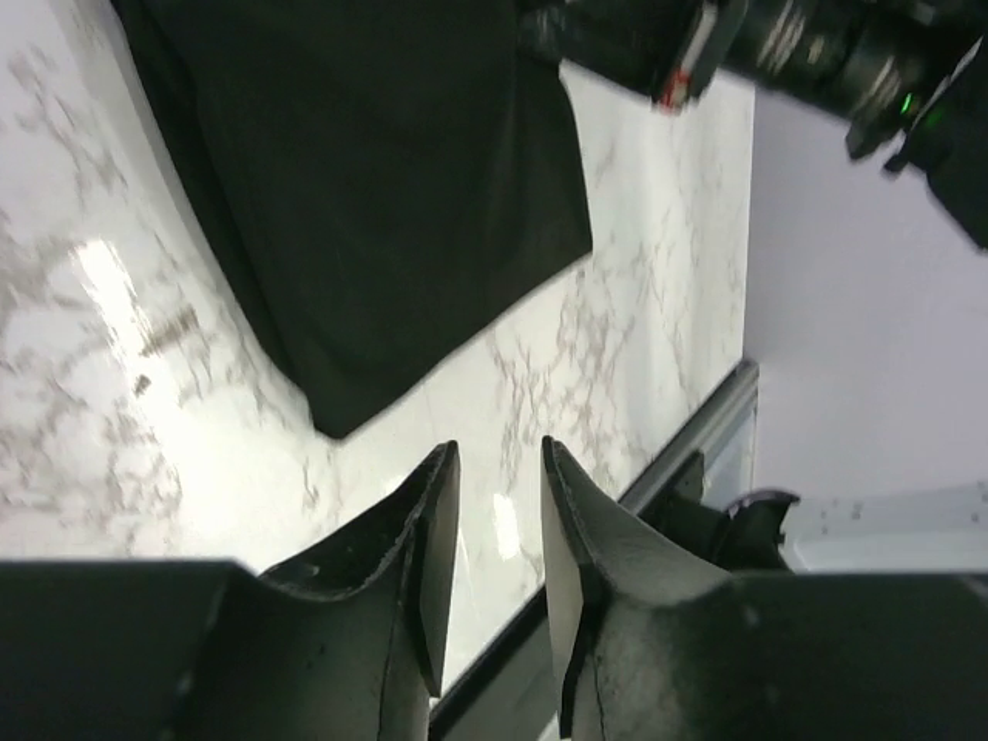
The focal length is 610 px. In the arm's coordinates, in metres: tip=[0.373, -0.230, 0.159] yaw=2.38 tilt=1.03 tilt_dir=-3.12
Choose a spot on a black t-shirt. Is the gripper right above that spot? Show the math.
Black t-shirt: pixel (371, 201)
Going straight down, the gripper lands at: (219, 366)
Gap right in the image ~ 0.068 m
Gap up in the image ~ 0.065 m
Image right, in the arm's axes = (cos(yaw), sin(yaw)) = (cos(2.38), sin(2.38)) = (-0.724, 0.690)
Image up, in the arm's axes = (-sin(yaw), cos(yaw)) = (-0.690, -0.724)
Move = gap right * image right + gap up * image up = 0.068 * (-0.724, 0.690) + 0.065 * (-0.690, -0.724) = (-0.094, 0.000) m
New position = tip + move = (0.373, -0.230) + (-0.094, 0.000) = (0.279, -0.230) m
Length of the move = sqrt((-0.094)**2 + 0.000**2) = 0.094 m
Lined up (within 0.02 m)? 0.094 >= 0.02, so no
